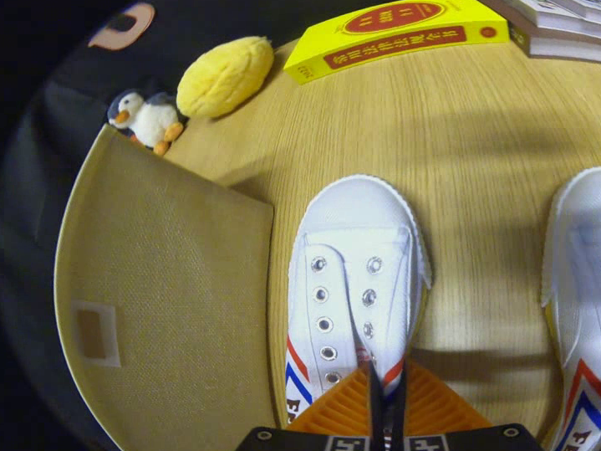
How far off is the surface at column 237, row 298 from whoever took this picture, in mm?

202 mm.

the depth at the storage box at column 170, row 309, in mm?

154 mm.

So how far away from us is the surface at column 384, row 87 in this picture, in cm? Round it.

24 cm.

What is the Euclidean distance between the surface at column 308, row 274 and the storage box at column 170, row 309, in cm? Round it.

9 cm.

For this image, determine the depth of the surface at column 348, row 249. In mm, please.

145 mm.

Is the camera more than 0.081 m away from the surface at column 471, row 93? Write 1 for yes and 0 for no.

1

